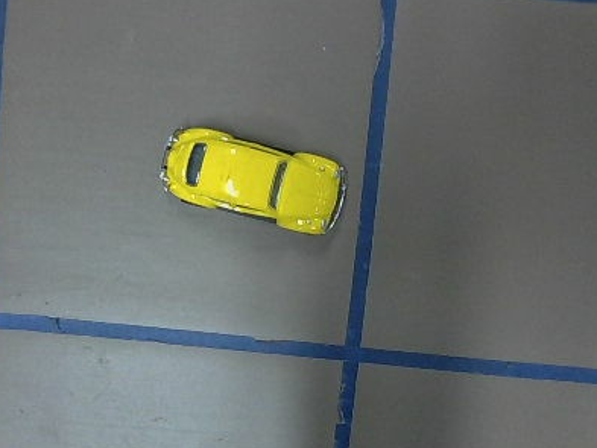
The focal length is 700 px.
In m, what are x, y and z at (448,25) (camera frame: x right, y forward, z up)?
(0.094, 0.448, 0.124)

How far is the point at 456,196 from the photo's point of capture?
0.452m

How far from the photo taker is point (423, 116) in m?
0.450

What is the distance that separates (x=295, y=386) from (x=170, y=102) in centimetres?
19.9

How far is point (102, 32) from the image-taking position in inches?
17.45

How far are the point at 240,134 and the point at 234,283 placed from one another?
0.312ft

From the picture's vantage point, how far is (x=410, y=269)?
45.3 cm

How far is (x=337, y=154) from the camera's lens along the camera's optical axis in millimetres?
450

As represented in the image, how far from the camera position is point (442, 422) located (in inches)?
17.95

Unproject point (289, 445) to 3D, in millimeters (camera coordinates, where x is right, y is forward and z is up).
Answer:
(-6, 454, -145)

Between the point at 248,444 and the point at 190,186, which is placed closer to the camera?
the point at 190,186

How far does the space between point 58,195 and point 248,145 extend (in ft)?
0.419

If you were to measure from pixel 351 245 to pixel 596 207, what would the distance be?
0.158m

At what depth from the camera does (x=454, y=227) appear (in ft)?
1.484

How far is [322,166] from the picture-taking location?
42.9 centimetres

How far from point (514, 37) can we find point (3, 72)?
321 mm

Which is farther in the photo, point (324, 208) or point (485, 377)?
point (485, 377)

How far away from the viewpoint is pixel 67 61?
44.3 cm

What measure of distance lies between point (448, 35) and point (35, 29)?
0.848 ft

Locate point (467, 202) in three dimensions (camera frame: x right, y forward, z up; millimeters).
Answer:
(107, 452, 13)

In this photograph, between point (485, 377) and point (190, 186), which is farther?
point (485, 377)
